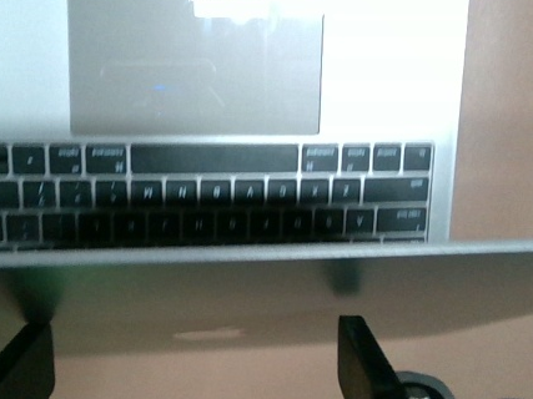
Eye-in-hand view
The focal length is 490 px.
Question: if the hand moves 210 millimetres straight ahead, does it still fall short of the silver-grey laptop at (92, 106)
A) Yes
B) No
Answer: B) No

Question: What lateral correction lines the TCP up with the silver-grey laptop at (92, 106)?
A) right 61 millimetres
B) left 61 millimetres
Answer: B) left 61 millimetres

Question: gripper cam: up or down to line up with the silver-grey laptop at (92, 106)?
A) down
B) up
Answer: B) up

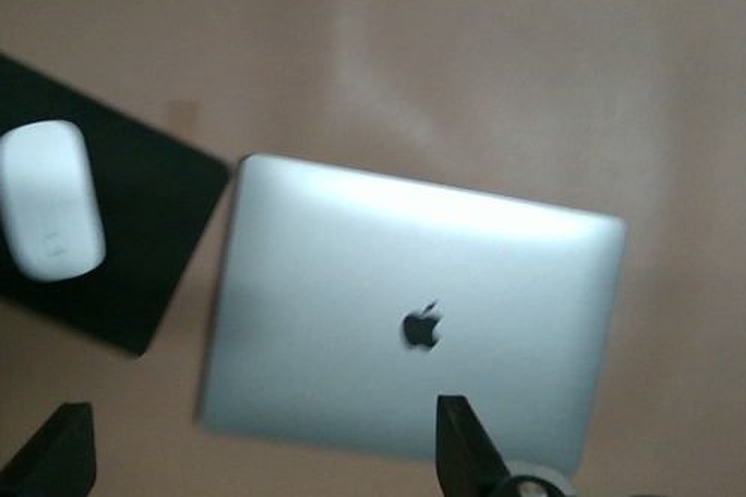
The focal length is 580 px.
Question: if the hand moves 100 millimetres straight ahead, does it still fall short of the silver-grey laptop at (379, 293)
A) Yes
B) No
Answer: A) Yes

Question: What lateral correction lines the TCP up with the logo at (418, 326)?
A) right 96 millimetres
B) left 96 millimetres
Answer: A) right 96 millimetres

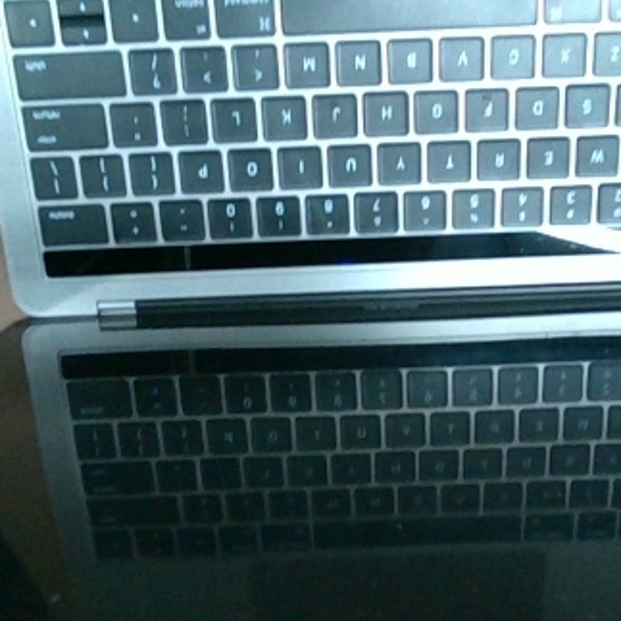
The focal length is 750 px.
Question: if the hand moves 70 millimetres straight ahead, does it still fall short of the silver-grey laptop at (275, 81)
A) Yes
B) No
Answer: A) Yes

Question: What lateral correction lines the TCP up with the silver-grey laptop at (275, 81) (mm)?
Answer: Left 16 millimetres.

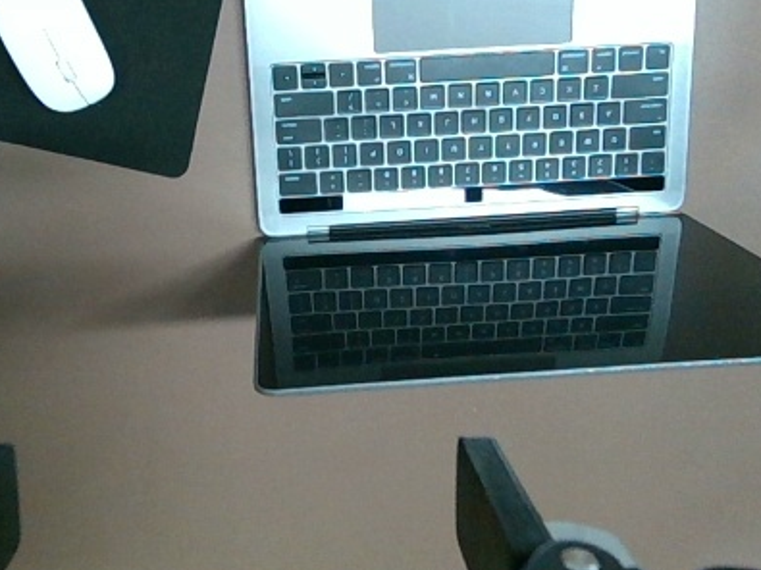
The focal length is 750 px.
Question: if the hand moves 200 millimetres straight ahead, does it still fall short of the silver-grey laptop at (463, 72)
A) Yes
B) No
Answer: A) Yes

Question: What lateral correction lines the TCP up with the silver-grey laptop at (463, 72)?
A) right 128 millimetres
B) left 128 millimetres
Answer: A) right 128 millimetres

